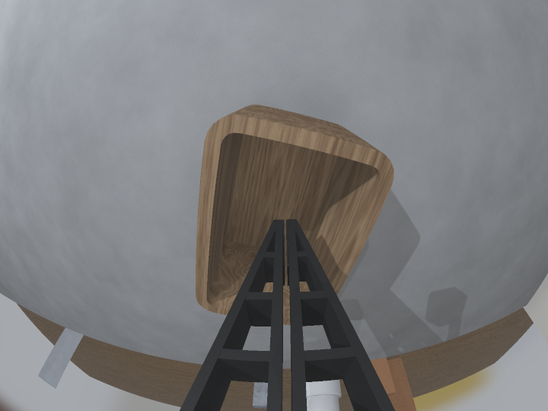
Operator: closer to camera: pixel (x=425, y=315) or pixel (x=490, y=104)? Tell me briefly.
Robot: That would be pixel (x=490, y=104).
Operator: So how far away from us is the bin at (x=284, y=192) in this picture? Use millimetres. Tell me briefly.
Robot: 161 millimetres.
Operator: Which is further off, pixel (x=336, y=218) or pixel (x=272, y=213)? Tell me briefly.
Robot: That's pixel (x=272, y=213).
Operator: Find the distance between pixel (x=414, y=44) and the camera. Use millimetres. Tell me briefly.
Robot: Around 111 millimetres.
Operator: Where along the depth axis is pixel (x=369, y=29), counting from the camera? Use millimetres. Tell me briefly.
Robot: It's about 110 millimetres away.
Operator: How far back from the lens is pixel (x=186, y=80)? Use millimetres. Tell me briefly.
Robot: Depth: 129 millimetres.
